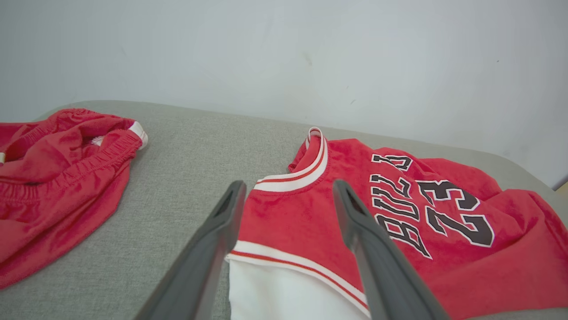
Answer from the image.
* **which nearer point [465, 260] or point [306, 46]:** Point [465, 260]
* **Euclidean distance point [266, 241] to point [55, 158]:** 21 cm
* **point [236, 144] z-depth:** 30 cm
* **nearest to cam (point [392, 80]|point [55, 158]):** Point [55, 158]
* **camera depth of point [386, 223]:** 22 cm
* **point [266, 241] range from camera:** 19 cm
* **est. distance point [236, 144] to point [306, 46]:** 35 cm
